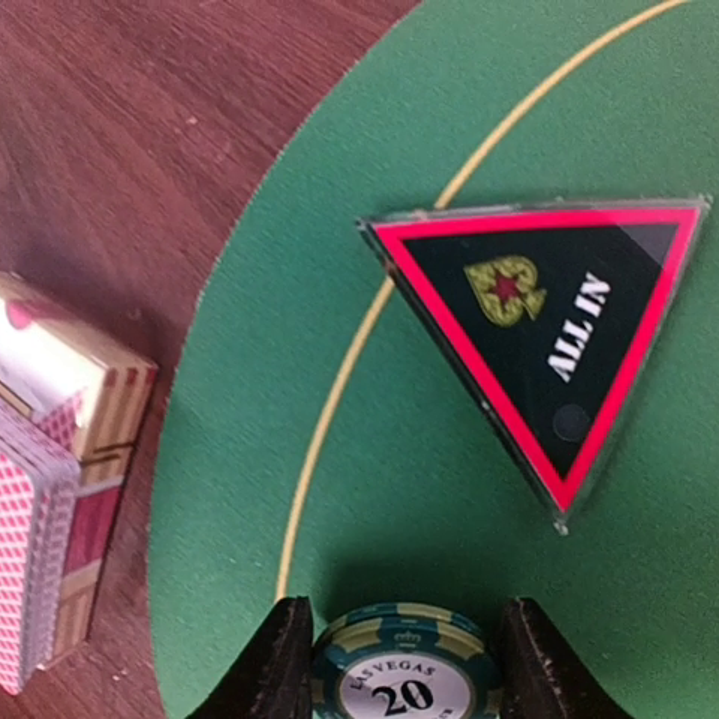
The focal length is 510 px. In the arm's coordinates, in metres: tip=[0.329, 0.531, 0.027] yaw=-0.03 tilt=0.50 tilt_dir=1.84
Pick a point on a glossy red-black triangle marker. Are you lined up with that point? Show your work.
Glossy red-black triangle marker: at (542, 300)
Where the gripper would land: (406, 628)
Gap right in the picture ≈ 0.026 m
Gap up in the picture ≈ 0.064 m
Picture right, in the arm's axes = (cos(yaw), sin(yaw)) = (cos(-0.03), sin(-0.03)) = (1.000, -0.030)
Picture up, in the arm's axes = (-sin(yaw), cos(yaw)) = (0.030, 1.000)
Move = gap right × picture right + gap up × picture up = 0.026 × (1.000, -0.030) + 0.064 × (0.030, 1.000) = (0.028, 0.063) m
New position = tip + move = (0.329, 0.531) + (0.028, 0.063) = (0.357, 0.594) m
Length of the move = √(0.028² + 0.063²) = 0.069 m
Lined up (within 0.02 m)? 0.069 ≥ 0.02, so no
